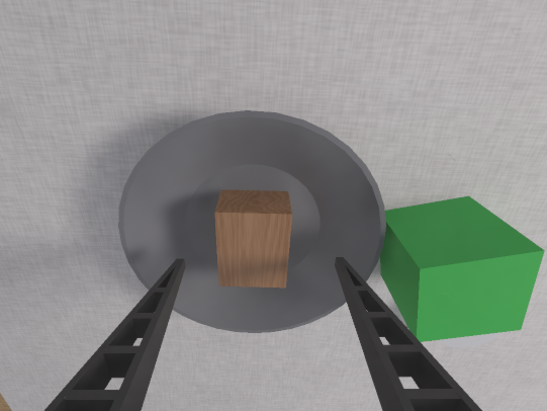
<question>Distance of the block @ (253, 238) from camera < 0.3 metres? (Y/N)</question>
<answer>Y.</answer>
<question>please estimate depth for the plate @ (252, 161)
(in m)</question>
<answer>Approx. 0.168 metres.</answer>
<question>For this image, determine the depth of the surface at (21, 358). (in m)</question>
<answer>Approx. 0.259 metres.</answer>
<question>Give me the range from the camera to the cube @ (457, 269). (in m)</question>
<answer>Approx. 0.146 metres.</answer>
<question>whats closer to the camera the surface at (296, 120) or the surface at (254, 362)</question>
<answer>The surface at (296, 120).</answer>
